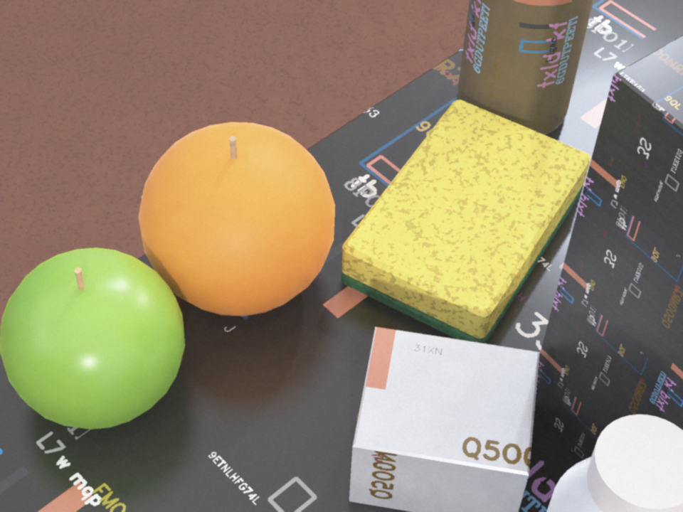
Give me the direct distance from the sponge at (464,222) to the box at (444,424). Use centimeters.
The distance is about 11.1 cm.
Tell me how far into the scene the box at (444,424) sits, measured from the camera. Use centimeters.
Close to 44.3 cm.
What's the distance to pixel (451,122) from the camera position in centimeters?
Roughly 56.0 cm from the viewpoint.
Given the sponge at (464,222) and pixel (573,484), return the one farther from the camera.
The sponge at (464,222) is further.
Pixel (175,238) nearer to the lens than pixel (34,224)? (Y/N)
Y
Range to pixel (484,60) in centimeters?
I'd estimate 55.5 cm.
